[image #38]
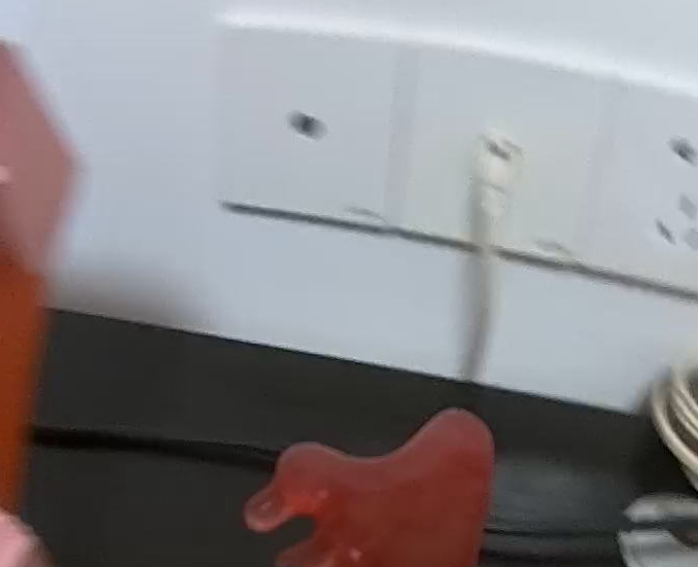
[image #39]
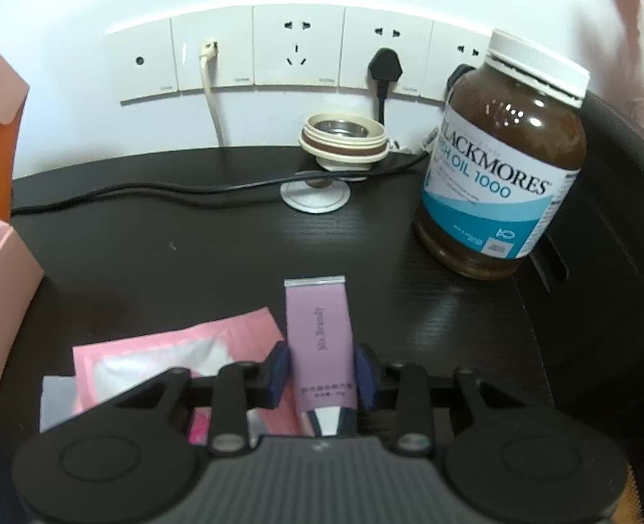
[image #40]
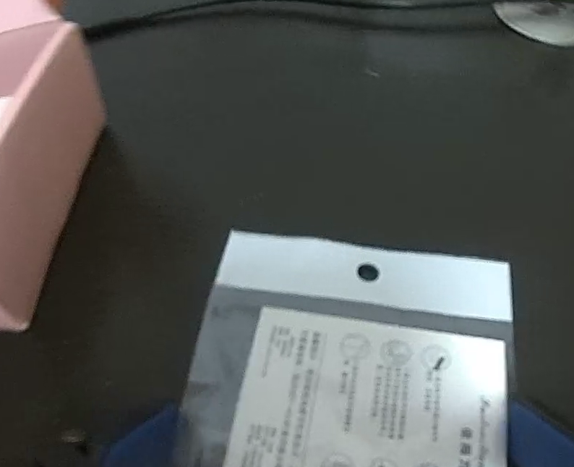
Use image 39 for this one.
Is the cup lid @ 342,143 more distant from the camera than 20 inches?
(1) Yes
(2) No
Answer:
(2) No
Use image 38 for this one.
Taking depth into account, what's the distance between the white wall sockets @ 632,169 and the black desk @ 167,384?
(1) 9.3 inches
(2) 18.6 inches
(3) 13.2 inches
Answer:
(1) 9.3 inches
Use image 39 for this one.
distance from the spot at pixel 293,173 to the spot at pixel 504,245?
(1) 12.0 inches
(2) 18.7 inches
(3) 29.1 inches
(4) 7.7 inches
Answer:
(4) 7.7 inches
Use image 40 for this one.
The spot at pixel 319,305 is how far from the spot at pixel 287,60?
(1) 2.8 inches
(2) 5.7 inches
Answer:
(2) 5.7 inches
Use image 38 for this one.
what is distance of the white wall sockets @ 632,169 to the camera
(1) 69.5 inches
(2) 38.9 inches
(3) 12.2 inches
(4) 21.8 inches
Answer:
(3) 12.2 inches
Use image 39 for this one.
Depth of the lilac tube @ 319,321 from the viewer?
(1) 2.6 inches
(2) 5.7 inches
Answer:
(2) 5.7 inches
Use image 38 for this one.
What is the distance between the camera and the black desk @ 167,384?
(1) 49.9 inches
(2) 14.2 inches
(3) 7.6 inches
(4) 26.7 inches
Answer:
(2) 14.2 inches
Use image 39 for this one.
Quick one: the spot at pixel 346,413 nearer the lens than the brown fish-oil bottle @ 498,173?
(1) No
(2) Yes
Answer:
(2) Yes
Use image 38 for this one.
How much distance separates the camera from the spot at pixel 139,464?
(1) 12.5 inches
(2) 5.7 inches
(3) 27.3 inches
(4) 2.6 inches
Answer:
(1) 12.5 inches
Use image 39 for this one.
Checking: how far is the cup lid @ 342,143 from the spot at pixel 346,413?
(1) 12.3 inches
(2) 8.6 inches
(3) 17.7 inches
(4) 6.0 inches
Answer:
(2) 8.6 inches
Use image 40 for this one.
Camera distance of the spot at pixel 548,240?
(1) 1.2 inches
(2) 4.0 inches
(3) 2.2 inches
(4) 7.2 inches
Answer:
(4) 7.2 inches
